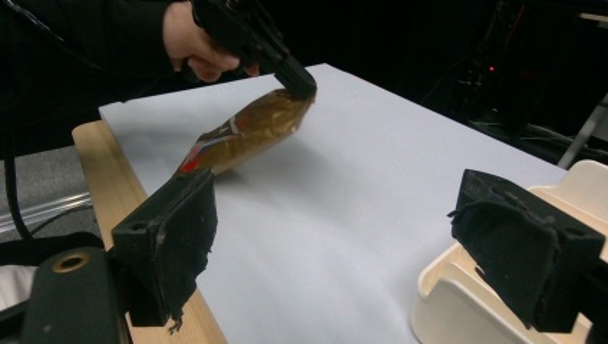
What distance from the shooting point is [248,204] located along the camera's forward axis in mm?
353

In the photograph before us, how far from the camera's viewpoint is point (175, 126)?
0.483m

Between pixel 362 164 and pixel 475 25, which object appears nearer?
pixel 362 164

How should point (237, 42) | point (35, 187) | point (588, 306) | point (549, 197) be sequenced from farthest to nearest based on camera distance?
point (35, 187) → point (549, 197) → point (237, 42) → point (588, 306)

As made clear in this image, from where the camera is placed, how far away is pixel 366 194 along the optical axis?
0.378 m

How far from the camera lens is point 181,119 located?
50.0cm

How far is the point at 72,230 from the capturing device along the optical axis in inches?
43.52

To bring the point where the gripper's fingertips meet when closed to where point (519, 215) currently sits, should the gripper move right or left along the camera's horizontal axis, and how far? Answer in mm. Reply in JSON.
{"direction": "right", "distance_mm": 41}

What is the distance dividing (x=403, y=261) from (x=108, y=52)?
1.163 ft

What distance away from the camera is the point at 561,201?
312mm

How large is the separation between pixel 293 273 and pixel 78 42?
0.303 metres

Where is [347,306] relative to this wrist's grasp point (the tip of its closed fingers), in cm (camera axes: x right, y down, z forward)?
(2.8, 10.5, 14.6)

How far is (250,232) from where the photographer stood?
31.7 centimetres

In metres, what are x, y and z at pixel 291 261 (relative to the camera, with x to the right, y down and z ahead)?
(-0.011, 0.084, 0.292)

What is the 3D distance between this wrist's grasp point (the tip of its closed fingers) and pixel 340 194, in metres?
0.267

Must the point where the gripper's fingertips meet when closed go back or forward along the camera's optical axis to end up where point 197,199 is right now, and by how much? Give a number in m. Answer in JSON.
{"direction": "back", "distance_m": 0.031}

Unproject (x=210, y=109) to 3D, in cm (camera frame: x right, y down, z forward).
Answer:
(-16.0, -10.6, 53.3)

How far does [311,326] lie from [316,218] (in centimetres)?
12.0

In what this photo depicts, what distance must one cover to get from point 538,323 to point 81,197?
1.499 meters

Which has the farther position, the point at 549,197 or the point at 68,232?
the point at 68,232

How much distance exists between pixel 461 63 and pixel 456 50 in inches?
2.90

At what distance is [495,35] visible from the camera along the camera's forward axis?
5.832ft

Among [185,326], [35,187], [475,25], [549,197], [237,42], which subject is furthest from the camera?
[475,25]

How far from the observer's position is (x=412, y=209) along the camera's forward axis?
1.178ft

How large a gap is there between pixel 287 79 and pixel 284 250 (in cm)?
16.9

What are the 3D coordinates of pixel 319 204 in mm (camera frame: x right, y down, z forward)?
(18, 38, 359)

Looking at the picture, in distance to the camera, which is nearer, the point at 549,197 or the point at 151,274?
the point at 151,274
